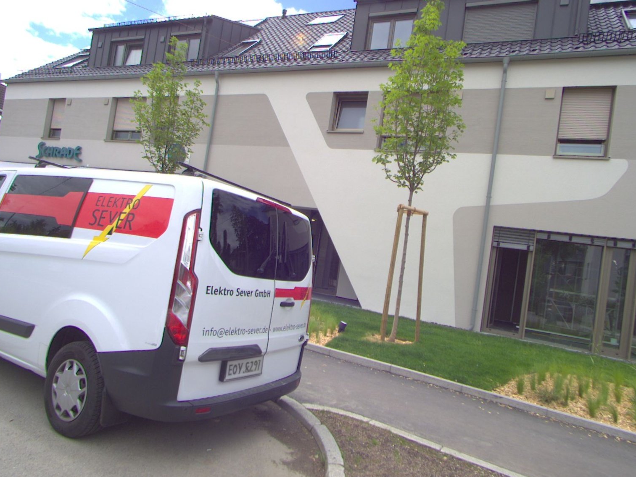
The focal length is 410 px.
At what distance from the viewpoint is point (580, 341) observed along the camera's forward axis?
11.3 meters

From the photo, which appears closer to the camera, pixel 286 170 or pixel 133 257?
pixel 133 257

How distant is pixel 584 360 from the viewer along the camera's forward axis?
24.2ft

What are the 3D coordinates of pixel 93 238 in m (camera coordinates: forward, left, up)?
(3.17, 1.69, 0.00)

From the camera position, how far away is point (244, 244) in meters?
4.65

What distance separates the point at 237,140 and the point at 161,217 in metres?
11.7

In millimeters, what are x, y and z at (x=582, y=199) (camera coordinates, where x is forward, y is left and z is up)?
(9867, -6359, 890)

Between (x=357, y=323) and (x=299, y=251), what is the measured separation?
481 cm

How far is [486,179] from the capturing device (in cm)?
1081

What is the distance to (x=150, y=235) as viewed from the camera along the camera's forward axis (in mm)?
2916

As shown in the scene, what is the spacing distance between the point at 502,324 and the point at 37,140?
2033 cm

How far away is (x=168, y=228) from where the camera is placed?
289 cm

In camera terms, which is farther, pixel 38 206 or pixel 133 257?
pixel 38 206

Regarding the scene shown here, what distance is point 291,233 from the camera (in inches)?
146

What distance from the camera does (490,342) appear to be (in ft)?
27.7

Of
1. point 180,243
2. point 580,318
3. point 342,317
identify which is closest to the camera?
point 180,243

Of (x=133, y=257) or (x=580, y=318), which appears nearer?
(x=133, y=257)

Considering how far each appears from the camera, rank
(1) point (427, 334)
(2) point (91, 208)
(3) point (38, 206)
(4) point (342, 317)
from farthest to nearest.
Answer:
(4) point (342, 317) → (1) point (427, 334) → (3) point (38, 206) → (2) point (91, 208)

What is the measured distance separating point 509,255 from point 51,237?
49.2ft

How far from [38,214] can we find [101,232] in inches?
34.3

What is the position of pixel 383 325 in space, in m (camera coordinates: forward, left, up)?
(8.60, -1.36, -1.74)

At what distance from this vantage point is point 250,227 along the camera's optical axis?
184 inches

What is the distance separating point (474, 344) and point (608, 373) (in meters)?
2.18
